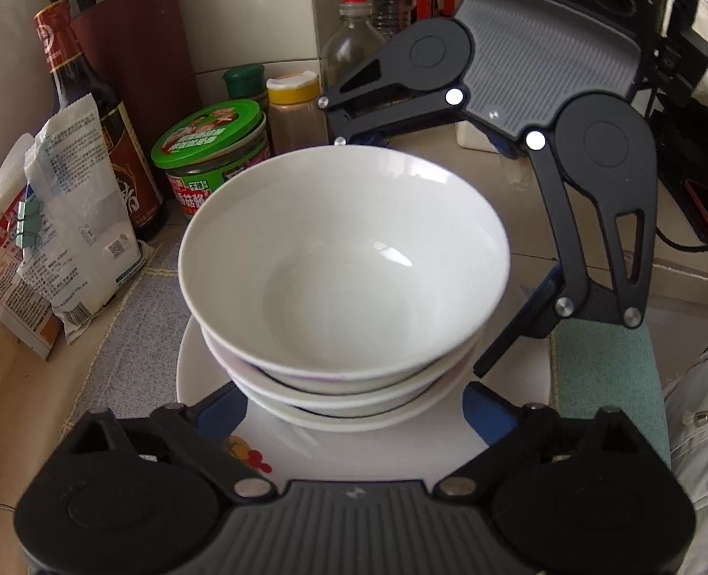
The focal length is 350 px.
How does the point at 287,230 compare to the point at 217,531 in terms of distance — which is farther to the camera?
the point at 287,230

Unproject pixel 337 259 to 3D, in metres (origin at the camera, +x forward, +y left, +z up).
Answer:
(0.154, 0.007, 0.012)

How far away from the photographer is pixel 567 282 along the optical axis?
11.3 centimetres

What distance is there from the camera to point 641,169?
8.9cm

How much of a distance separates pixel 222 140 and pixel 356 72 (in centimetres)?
13.0

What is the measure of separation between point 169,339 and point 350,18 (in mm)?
308

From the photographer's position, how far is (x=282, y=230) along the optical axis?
0.14m

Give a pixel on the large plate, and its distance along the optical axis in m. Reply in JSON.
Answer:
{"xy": [359, 448], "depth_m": 0.153}

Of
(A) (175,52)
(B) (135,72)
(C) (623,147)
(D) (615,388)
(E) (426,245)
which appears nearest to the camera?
(C) (623,147)

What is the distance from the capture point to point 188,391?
0.14m

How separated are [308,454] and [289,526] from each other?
0.366 ft

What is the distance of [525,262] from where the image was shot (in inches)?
9.89

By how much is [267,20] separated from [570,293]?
353 millimetres

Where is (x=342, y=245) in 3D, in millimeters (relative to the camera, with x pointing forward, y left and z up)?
(157, 5, 19)

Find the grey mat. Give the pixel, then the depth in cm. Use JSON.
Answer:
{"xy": [124, 325], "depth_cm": 22.8}

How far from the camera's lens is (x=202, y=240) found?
11.0 cm

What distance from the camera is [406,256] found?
0.15 meters

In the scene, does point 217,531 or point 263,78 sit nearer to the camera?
point 217,531

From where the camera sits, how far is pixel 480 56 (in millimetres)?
118
